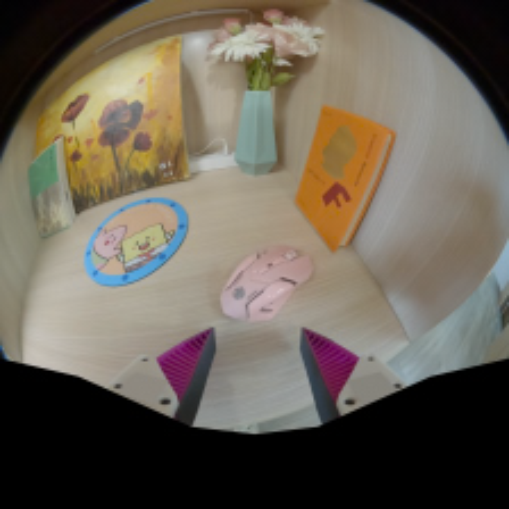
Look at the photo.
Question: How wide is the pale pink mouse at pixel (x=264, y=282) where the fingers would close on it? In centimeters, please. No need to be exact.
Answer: Approximately 6 cm.

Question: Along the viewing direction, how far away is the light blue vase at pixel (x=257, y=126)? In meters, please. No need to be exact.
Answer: Approximately 0.33 m.

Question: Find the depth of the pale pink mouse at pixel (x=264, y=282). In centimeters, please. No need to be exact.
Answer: Approximately 20 cm.

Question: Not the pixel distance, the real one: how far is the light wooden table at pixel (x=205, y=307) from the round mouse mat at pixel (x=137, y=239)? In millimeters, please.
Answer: Approximately 176 mm.

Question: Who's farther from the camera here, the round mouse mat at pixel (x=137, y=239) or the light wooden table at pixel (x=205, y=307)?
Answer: The round mouse mat.

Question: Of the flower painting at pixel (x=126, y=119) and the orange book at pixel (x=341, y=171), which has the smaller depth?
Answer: The orange book.

